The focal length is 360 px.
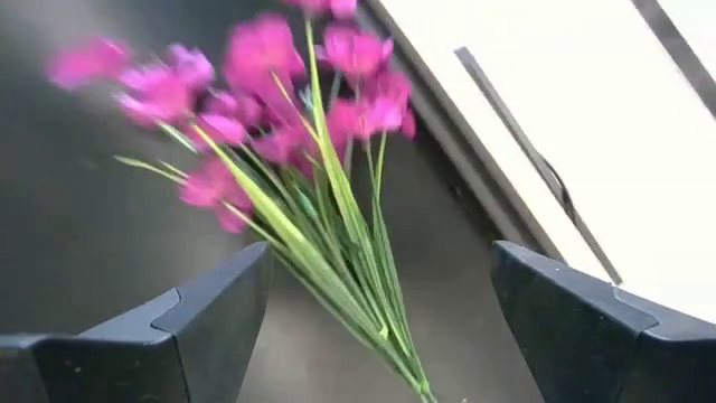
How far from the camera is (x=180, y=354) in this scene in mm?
58

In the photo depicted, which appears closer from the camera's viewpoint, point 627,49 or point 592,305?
point 592,305

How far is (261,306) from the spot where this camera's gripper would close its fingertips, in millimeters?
39

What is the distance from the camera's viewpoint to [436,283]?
201mm

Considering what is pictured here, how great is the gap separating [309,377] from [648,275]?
203mm

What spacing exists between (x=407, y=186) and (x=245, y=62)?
0.104 m

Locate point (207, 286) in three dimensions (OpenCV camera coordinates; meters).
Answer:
(-0.030, 0.018, 0.074)

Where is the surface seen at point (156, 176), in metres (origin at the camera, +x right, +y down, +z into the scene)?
(-0.109, -0.012, 0.198)

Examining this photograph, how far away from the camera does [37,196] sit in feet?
0.638

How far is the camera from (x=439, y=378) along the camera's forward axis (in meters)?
0.197

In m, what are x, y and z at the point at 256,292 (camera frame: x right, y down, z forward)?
(-0.025, 0.023, 0.091)

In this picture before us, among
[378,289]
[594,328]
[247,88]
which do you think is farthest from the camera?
[378,289]

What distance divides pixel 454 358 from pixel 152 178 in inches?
7.56

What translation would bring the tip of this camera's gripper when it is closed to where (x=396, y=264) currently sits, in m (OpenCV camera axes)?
(0.012, 0.018, 0.091)

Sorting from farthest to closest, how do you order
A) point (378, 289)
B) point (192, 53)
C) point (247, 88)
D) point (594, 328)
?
1. point (192, 53)
2. point (378, 289)
3. point (247, 88)
4. point (594, 328)

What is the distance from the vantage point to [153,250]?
0.640 ft

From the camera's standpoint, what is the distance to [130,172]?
0.650 ft

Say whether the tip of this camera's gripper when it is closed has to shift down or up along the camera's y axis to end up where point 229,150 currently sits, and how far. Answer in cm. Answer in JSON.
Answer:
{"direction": "up", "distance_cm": 4.1}

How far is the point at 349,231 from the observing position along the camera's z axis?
0.179 meters

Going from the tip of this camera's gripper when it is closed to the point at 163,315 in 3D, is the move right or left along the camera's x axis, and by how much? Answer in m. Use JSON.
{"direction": "left", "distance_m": 0.044}

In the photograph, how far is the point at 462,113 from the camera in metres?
0.190

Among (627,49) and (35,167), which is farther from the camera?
(627,49)

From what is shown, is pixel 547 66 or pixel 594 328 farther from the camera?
pixel 547 66

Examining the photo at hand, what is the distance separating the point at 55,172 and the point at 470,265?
23.3 cm

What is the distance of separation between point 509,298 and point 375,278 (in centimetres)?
9.1

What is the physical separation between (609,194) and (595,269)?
0.047 meters

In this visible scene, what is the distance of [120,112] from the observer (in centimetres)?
20.1
